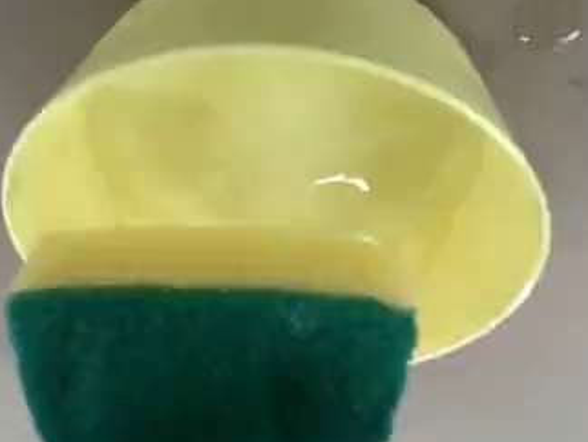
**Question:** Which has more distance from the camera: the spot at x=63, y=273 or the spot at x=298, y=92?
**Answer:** the spot at x=298, y=92

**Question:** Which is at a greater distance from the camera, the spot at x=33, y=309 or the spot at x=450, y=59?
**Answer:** the spot at x=450, y=59

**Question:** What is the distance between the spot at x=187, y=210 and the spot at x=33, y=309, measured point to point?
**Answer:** about 10.4 centimeters

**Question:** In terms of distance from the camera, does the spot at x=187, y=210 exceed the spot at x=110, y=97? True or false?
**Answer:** true

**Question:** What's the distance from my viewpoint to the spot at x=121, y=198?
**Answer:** about 19.1 centimeters

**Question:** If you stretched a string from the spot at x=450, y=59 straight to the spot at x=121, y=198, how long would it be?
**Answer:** about 9.7 centimeters

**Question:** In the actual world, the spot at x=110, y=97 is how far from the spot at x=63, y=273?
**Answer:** about 8.1 centimeters

